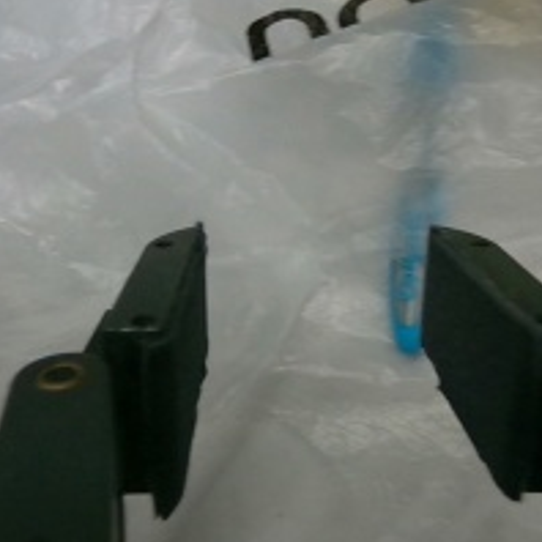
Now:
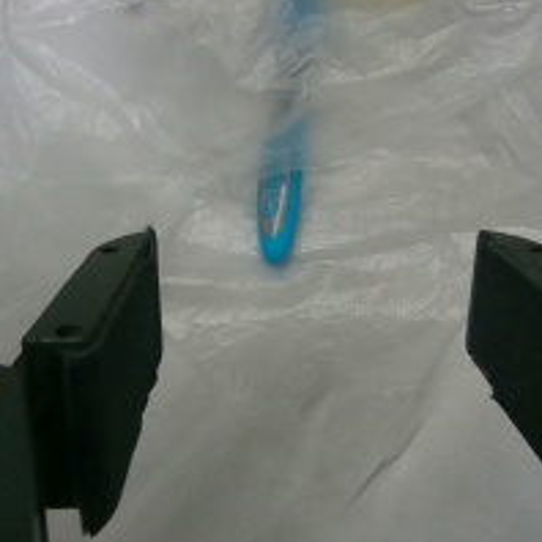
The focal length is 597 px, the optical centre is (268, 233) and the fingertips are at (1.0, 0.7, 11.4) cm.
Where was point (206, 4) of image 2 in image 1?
[350, 72]
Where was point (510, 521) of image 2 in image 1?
out of view
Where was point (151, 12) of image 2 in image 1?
[289, 79]
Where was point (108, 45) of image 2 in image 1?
[240, 112]
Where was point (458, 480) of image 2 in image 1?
out of view
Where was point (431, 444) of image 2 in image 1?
out of view
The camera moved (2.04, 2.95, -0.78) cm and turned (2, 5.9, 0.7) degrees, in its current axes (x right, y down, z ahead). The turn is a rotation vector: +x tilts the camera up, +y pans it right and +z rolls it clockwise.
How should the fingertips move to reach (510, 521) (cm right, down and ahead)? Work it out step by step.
Same point in image 1: out of view, so can't triangulate
Depth by eye ≈ 13.6 cm
Right of the camera = (x − centre x) × depth ÷ focal length = (510 − 268) × 13.6 ÷ 597 = 5.5 cm
Down from the camera = (y − centre y) × depth ÷ focal length = (521 − 233) × 13.6 ÷ 597 = 6.6 cm
Offset = (right, down, depth) − fingertips = (5.5, 6.6, 13.6) − (1.0, 0.7, 11.4) = (4.5, 5.9, 2.2) cm
Would closing now pinch that exact spot? no
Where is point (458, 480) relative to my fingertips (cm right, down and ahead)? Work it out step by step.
Same point in image 1: out of view, so can't triangulate
Depth by eye ≈ 14.0 cm
Right of the camera = (x − centre x) × depth ÷ focal length = (458 − 268) × 14.0 ÷ 597 = 4.5 cm
Down from the camera = (y − centre y) × depth ÷ focal length = (480 − 233) × 14.0 ÷ 597 = 5.8 cm
Offset = (right, down, depth) − fingertips = (4.5, 5.8, 14.0) − (1.0, 0.7, 11.4) = (3.5, 5.1, 2.6) cm
Would closing now pinch that exact spot? no
